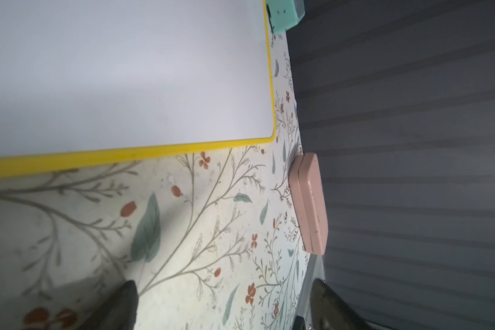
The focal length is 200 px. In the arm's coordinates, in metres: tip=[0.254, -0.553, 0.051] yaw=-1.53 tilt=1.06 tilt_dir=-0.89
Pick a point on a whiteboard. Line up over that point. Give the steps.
Whiteboard: pixel (79, 74)
Going straight down, the gripper lands at: (169, 272)
Error right in the picture ≈ -0.049 m
Error up in the picture ≈ 0.087 m
Picture right, in the arm's axes = (cos(yaw), sin(yaw)) = (cos(-1.53), sin(-1.53)) = (0.041, -0.999)
Picture up, in the arm's axes = (-sin(yaw), cos(yaw)) = (0.999, 0.041)
Move = error right × picture right + error up × picture up = -0.049 × (0.041, -0.999) + 0.087 × (0.999, 0.041) = (0.085, 0.053) m
Goal = tip + move = (0.254, -0.553) + (0.085, 0.053) = (0.339, -0.500) m
Length of the move = √(0.085² + 0.053²) = 0.100 m
Lined up before the move (within 0.02 m)? 0.100 ≥ 0.02, so no
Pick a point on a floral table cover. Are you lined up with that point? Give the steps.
Floral table cover: pixel (184, 224)
Going straight down, the gripper lands at: (169, 272)
Error right in the picture ≈ 0.012 m
Error up in the picture ≈ 0.025 m
Picture right, in the arm's axes = (cos(yaw), sin(yaw)) = (cos(-1.53), sin(-1.53)) = (0.041, -0.999)
Picture up, in the arm's axes = (-sin(yaw), cos(yaw)) = (0.999, 0.041)
Move = error right × picture right + error up × picture up = 0.012 × (0.041, -0.999) + 0.025 × (0.999, 0.041) = (0.025, -0.011) m
Goal = tip + move = (0.254, -0.553) + (0.025, -0.011) = (0.279, -0.564) m
Length of the move = √(0.025² + (-0.011)²) = 0.027 m
Lined up (within 0.02 m)? 0.027 ≥ 0.02, so no
